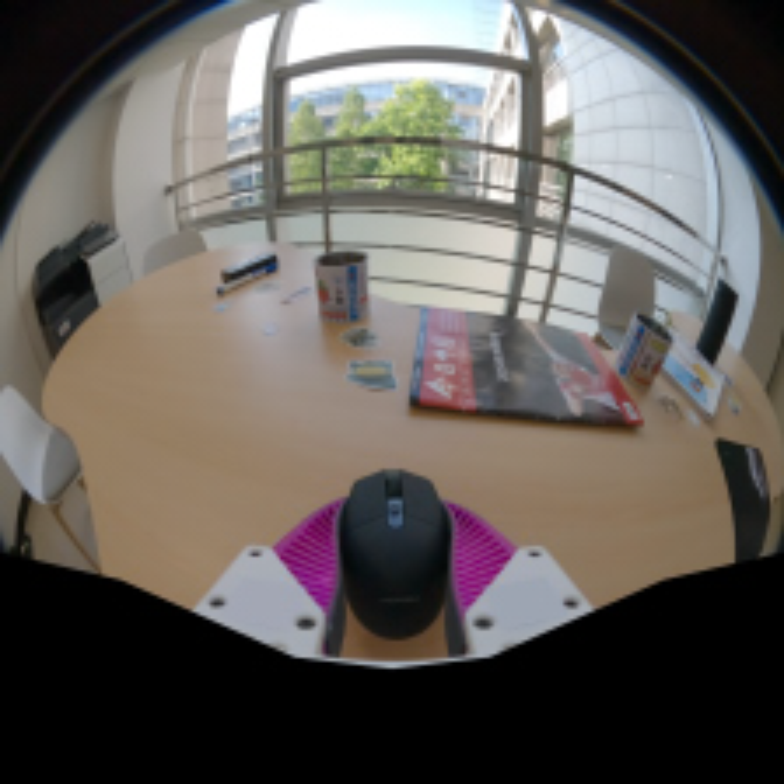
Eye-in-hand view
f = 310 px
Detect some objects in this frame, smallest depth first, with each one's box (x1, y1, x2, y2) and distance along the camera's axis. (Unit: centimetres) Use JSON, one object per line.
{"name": "printed mug", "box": [616, 312, 672, 385], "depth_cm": 29.0}
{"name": "small sticker", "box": [346, 360, 396, 388], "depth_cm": 33.3}
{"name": "red and black magazine", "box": [410, 308, 644, 427], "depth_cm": 33.8}
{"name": "small sticker", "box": [340, 329, 378, 350], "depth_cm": 38.6}
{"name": "white chair", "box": [598, 245, 654, 350], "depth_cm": 97.1}
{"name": "white chair", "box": [144, 231, 206, 276], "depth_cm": 107.0}

